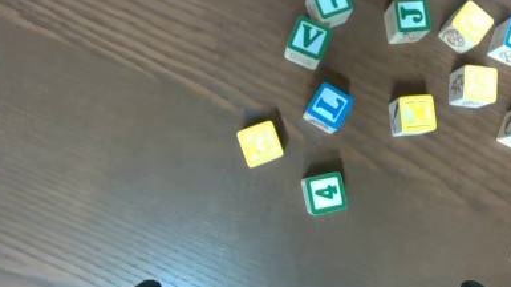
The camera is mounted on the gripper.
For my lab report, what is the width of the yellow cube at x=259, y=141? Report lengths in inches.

Looks like 1.2 in.

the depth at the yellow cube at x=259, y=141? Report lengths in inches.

Roughly 13.6 in.

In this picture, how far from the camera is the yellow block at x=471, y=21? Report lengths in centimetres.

I'd say 37.5 cm.

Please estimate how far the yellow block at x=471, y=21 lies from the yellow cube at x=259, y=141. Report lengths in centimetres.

It's about 21.2 cm.

